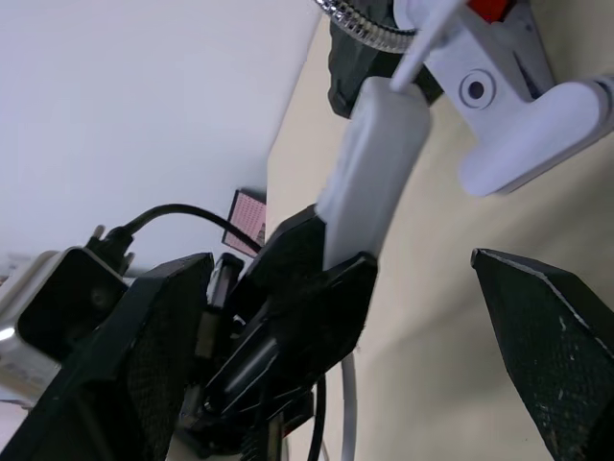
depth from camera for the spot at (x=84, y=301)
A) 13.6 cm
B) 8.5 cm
A) 13.6 cm
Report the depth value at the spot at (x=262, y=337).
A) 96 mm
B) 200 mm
A) 96 mm
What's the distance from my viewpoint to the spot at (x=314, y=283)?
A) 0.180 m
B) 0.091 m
B) 0.091 m
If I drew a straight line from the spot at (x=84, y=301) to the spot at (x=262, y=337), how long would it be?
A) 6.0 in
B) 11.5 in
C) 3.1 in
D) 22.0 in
C) 3.1 in
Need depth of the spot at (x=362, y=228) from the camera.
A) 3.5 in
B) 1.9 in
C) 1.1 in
A) 3.5 in
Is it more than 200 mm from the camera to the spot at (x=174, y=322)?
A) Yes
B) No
B) No
